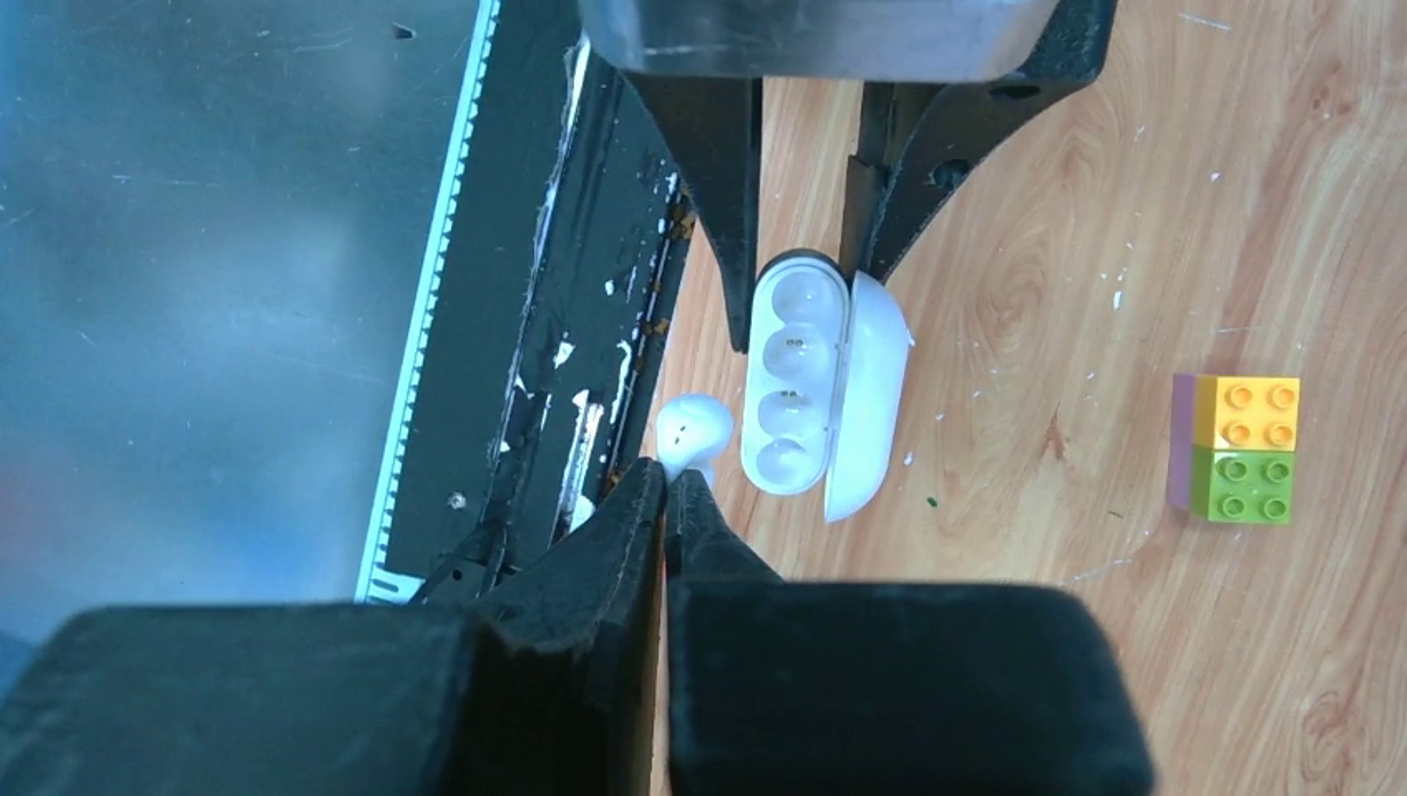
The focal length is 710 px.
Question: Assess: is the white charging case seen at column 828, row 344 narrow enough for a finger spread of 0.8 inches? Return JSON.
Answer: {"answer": false}

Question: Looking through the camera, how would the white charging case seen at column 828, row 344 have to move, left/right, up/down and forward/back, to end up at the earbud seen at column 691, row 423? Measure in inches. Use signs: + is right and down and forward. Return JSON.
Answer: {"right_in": -1.4, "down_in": 0.7, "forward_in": -1.3}

